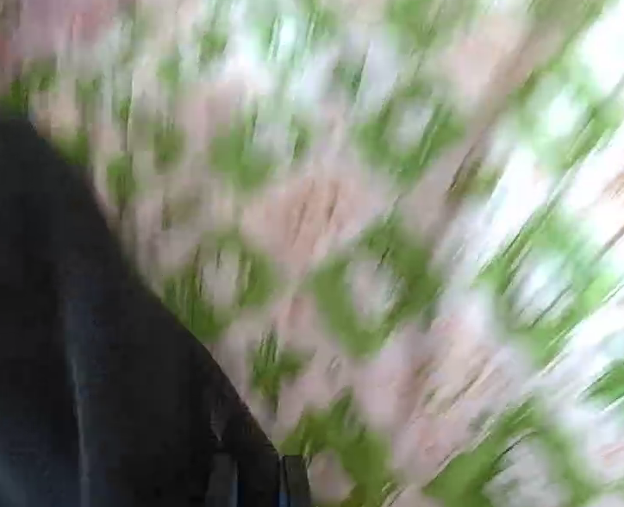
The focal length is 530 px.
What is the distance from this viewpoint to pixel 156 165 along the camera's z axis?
234 millimetres

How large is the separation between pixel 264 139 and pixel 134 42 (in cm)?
12.8

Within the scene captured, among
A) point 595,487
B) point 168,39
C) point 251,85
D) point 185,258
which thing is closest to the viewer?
point 595,487

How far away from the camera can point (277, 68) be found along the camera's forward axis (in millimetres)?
242

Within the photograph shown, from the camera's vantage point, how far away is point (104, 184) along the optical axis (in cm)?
24.1

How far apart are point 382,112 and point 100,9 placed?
0.20 meters

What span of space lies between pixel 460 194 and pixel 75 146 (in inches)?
7.70

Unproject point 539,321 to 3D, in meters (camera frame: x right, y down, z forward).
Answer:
(0.073, 0.019, 0.158)

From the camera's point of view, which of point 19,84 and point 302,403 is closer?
point 302,403

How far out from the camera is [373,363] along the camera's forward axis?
168 millimetres

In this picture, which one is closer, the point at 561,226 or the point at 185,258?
the point at 561,226

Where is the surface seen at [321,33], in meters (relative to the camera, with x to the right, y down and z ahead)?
(0.007, -0.108, 0.244)

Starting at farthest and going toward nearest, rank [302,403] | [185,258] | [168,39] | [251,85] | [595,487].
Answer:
[168,39], [251,85], [185,258], [302,403], [595,487]

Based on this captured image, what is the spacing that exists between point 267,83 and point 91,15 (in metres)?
0.14

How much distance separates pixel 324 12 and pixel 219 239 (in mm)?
132

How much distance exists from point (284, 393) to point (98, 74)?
0.22m

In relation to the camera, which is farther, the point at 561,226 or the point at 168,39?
the point at 168,39

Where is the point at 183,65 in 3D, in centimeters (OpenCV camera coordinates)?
(-6.5, -10.1, 26.3)

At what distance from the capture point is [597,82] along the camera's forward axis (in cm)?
18.9

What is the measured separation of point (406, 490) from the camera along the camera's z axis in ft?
0.48

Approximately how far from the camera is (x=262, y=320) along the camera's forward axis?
0.611ft

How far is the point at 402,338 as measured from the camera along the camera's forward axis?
0.17 meters

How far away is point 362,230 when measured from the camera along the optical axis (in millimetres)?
191
